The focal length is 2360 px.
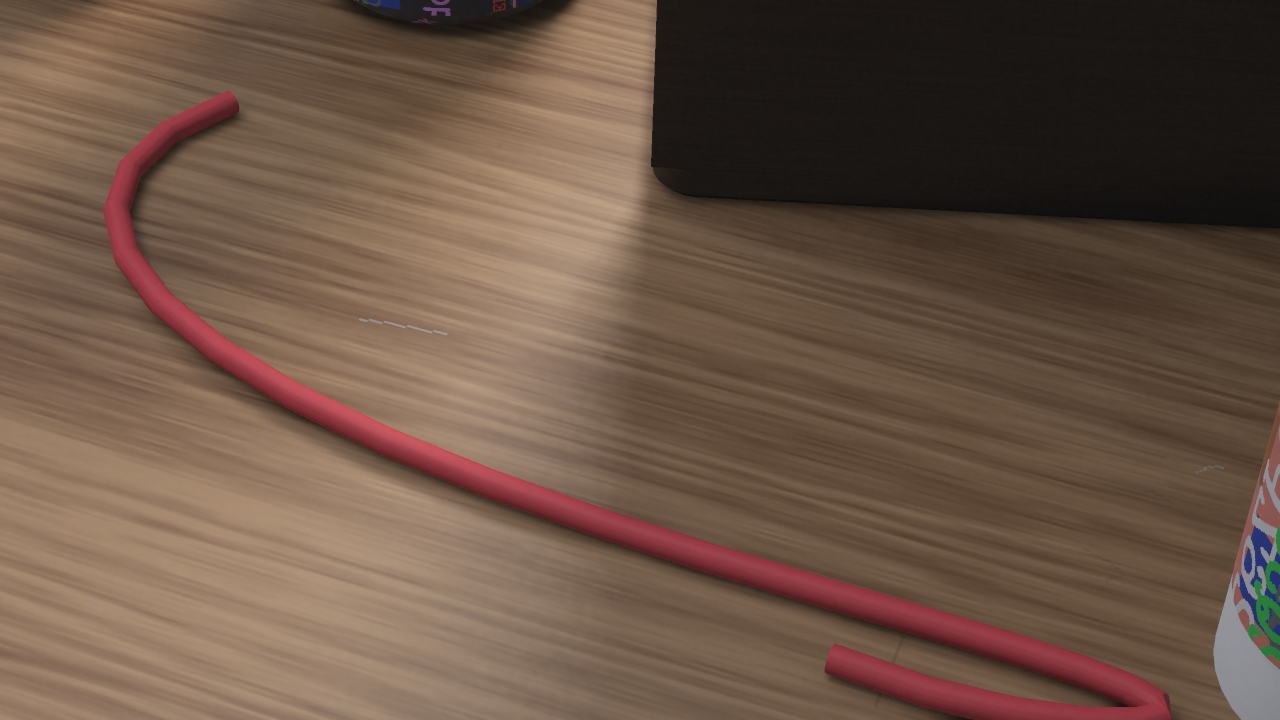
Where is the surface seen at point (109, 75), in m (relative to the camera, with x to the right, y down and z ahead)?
(-0.105, -0.056, 0.467)

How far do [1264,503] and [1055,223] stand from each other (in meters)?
0.117

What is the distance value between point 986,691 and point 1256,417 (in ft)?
0.281

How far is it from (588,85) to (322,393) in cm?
10.3

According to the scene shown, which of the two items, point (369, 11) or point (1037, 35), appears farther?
point (369, 11)

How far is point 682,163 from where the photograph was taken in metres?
0.434

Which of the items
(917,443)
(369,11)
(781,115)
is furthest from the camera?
(369,11)

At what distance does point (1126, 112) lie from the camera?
419mm

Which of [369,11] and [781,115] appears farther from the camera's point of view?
[369,11]

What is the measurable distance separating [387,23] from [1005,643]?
0.202 m

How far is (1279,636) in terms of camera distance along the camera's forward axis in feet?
1.097

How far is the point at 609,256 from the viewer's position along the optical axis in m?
0.428

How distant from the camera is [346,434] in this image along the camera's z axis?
0.387 metres

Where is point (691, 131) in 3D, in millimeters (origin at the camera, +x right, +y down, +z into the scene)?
(9, -41, 428)

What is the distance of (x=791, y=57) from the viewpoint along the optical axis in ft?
1.360

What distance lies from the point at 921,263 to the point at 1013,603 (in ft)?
0.277

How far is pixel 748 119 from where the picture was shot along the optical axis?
1.396ft

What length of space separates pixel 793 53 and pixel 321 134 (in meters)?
0.098

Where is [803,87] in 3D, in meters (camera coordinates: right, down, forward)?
(0.029, -0.048, 0.419)

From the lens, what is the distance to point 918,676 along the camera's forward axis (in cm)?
34.8

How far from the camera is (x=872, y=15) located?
16.01 inches

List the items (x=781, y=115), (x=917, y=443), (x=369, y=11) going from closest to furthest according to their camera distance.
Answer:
(x=917, y=443), (x=781, y=115), (x=369, y=11)

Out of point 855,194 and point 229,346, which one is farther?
point 855,194
